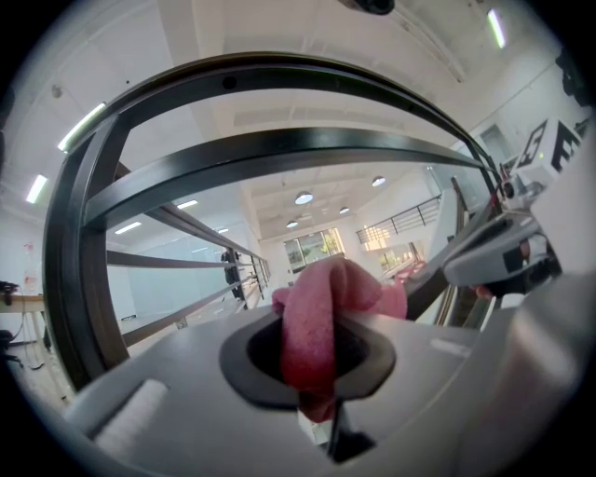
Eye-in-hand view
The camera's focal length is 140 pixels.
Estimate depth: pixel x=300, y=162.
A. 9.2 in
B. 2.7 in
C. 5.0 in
C
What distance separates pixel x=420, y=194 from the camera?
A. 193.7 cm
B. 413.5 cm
B
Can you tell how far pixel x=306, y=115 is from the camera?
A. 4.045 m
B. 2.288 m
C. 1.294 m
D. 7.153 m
B
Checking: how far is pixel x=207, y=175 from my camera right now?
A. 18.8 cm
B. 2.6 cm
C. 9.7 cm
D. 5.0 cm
C
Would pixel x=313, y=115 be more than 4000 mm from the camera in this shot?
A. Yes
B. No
B
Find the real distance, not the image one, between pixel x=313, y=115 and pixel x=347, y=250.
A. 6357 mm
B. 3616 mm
A
